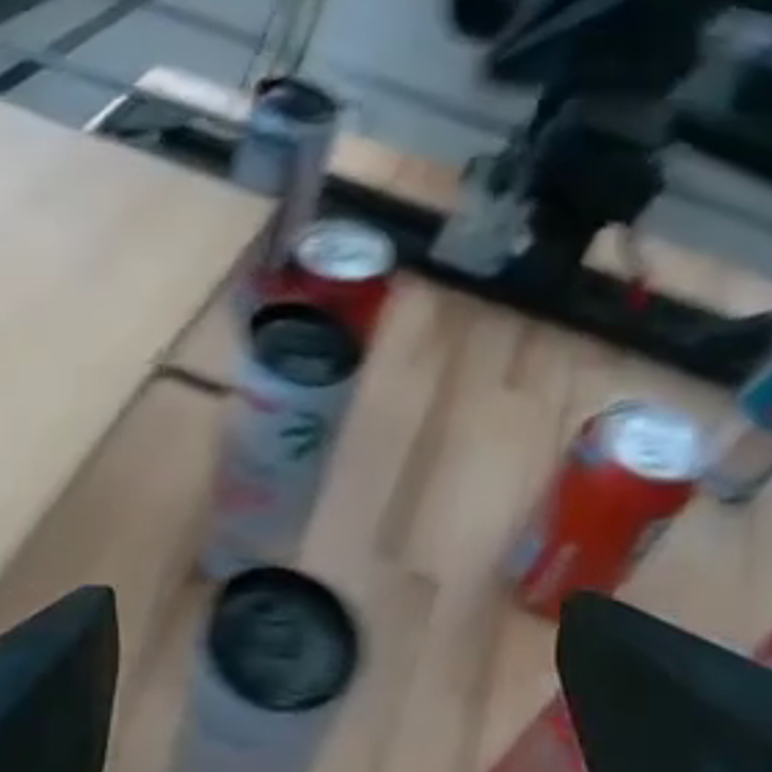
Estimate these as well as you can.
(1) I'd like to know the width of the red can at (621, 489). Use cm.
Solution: approx. 5.5 cm
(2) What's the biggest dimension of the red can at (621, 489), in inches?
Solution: approx. 5.1 in
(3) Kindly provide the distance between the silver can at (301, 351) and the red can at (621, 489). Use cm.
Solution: approx. 17.2 cm
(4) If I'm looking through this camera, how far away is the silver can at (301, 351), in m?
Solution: approx. 0.386 m
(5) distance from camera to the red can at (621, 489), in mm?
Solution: approx. 427 mm
